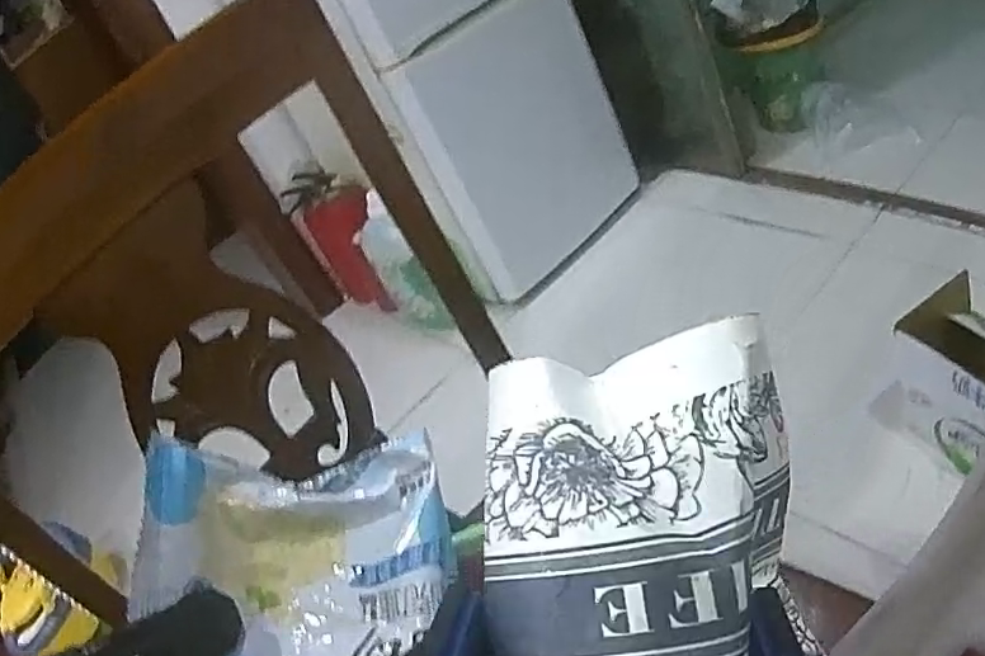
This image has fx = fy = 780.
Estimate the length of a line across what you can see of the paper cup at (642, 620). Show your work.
Physical size ~ 3.8 cm
Endpoints: (485, 620), (749, 620)
Apparent size = 749 - 485 = 264 px
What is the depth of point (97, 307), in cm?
42.6
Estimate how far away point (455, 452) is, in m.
1.483
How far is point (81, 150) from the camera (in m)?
0.389
